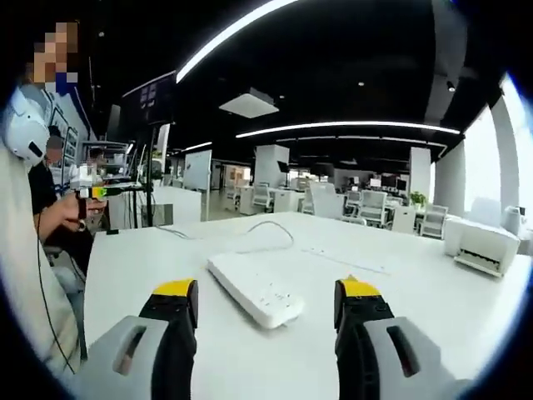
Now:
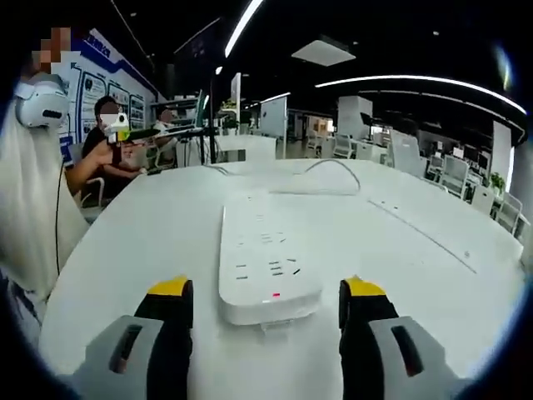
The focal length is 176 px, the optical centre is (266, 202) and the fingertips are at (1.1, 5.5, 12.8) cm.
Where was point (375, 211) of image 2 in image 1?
[309, 257]
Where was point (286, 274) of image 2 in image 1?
[285, 297]
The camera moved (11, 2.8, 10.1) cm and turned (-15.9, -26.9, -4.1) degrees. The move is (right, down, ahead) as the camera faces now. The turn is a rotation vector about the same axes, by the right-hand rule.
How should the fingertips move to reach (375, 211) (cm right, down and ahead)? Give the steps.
Same point in image 1: (309, 257)
Lens distortion: too large to triangulate
Depth ≈ 29.2 cm
Right of the camera ≈ 21.0 cm
Down from the camera ≈ 1.6 cm
From the fingertips = (right, down, depth) - fingertips = (21.0, 1.6, 29.2) - (1.1, 5.5, 12.8) = (19.9, -3.9, 16.4) cm
If I closed now, would that point be between the fingertips? no
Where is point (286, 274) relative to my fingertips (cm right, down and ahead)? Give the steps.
Same point in image 1: (285, 297)
Lens distortion: noticeable, but triangulation still works here
With the camera's turn undone = (285, 297) rotated by (15.9, 26.9, 4.1) degrees = (367, 254)
Parallax in x = 367 - 286 = 81 px
Pixels from centre = 367 - 266 = 101 px
Depth = (focal length × move right - pixels from centre × move ahead) / parallax = (176 × 11 - 101 × 10.1) / 81 = (1936 - 1020.1) / 81 = 915.9 / 81 = 11.3 cm
Right of the camera ≈ 1.4 cm
Down from the camera ≈ 5.0 cm
From the fingertips = (right, down, depth) - fingertips = (1.4, 5.0, 11.3) - (1.1, 5.5, 12.8) = (0.3, -0.5, -1.5) cm
If I closed now, would that point be between the fingertips? yes
